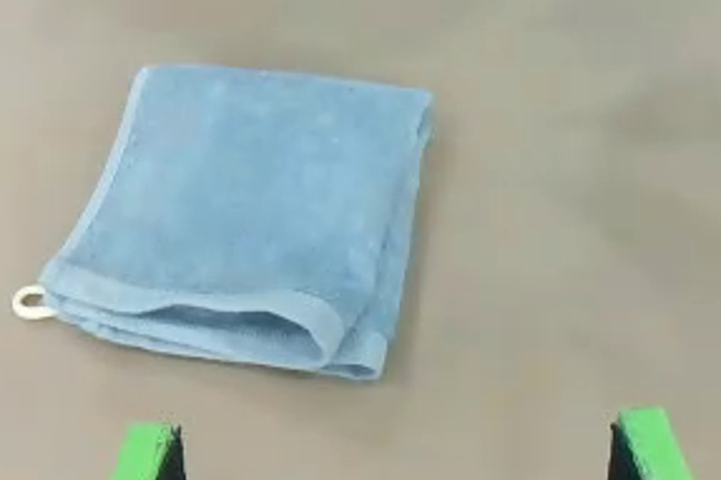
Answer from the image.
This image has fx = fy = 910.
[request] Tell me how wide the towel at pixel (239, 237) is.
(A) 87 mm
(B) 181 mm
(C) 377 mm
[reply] B
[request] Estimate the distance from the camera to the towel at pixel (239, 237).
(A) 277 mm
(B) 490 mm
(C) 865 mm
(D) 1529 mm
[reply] B
